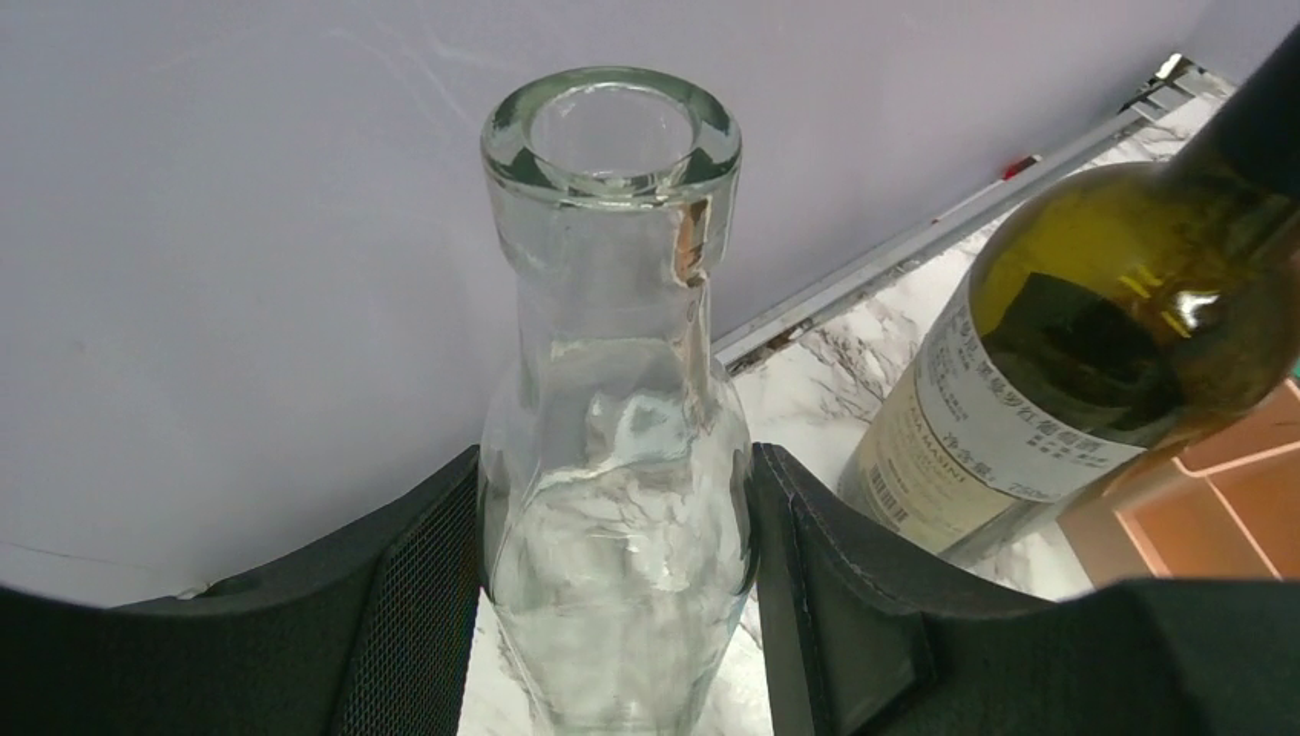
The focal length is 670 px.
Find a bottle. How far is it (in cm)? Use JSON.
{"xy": [1112, 341], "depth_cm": 14.9}
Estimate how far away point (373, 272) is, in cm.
22.6
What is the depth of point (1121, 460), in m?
0.165
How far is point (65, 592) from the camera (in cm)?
26.2
